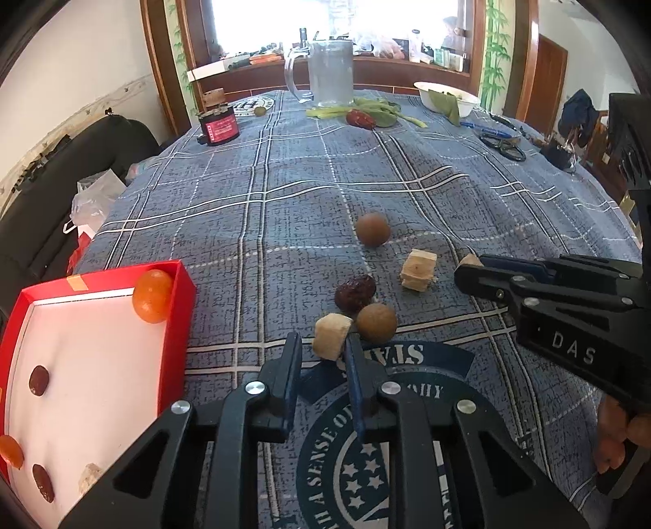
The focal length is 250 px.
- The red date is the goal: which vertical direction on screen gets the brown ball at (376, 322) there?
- up
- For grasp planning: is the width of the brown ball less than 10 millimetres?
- no
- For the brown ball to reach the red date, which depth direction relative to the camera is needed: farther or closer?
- farther
